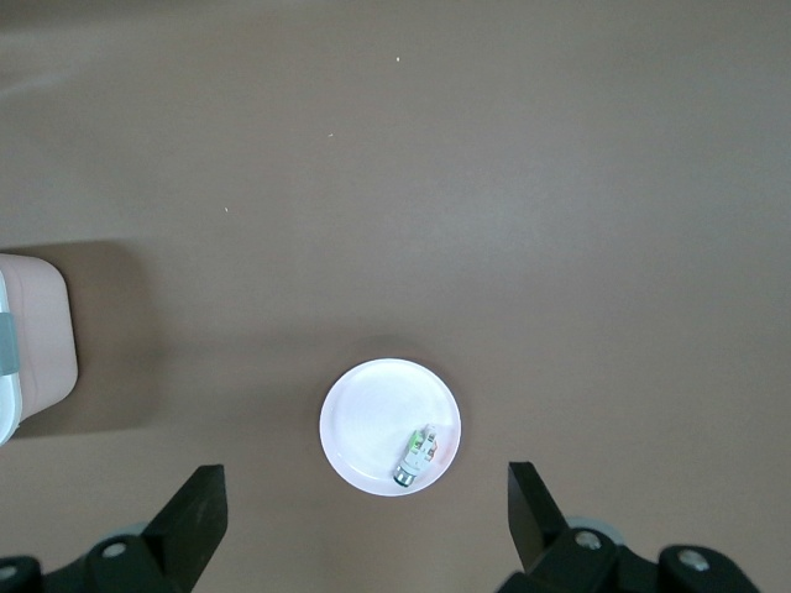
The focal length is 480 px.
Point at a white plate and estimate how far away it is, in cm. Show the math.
Pixel: (386, 398)
Opposite edges: (320, 427), (460, 427)
Size in the image = 460 - 320 = 140 px
Actual size ≈ 18.4 cm
Depth = focal length · actual size / size in the image = 480 · 18.4 / 140 = 63.1 cm
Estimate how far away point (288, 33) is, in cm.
60.4
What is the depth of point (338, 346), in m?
0.634
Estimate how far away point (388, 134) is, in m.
0.611
